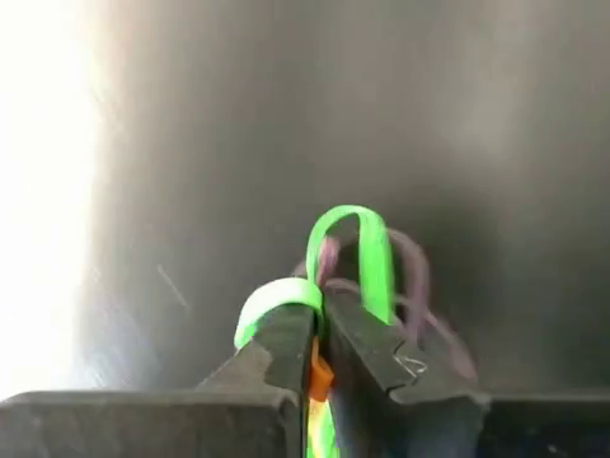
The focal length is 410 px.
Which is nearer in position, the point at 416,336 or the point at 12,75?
the point at 416,336

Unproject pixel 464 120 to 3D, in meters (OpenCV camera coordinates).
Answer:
(0.044, -0.030, 0.116)

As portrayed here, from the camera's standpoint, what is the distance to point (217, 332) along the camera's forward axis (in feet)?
0.455

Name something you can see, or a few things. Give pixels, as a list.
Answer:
- orange band [318, 377]
- green band [375, 265]

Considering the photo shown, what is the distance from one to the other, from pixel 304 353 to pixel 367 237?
0.058 metres

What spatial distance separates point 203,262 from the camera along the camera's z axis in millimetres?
138

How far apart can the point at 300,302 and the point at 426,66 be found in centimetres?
7.5

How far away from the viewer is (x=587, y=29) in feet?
0.354

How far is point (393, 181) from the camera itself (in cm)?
12.2

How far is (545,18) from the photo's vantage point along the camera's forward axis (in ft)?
0.361

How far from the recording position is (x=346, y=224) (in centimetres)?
12.5

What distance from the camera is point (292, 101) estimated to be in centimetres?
12.7

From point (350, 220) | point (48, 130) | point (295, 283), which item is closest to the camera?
point (295, 283)

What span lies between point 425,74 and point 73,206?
0.427ft

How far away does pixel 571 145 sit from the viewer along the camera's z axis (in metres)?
0.110

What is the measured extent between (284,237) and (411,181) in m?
0.042

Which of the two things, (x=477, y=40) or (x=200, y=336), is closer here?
(x=477, y=40)

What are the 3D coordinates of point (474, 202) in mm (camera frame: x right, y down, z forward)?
(47, -7, 117)
